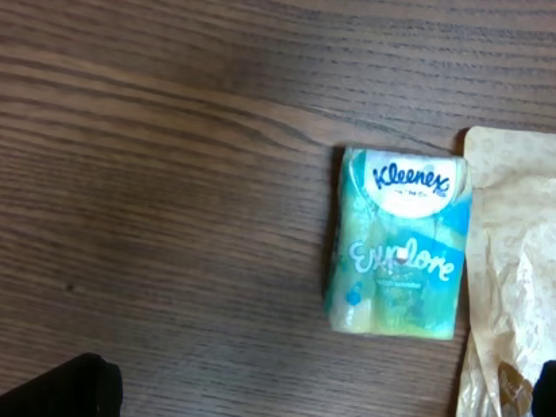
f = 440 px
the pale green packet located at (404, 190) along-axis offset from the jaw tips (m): 0.09
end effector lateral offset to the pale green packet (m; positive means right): +0.03
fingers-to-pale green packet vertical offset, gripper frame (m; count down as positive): -0.01
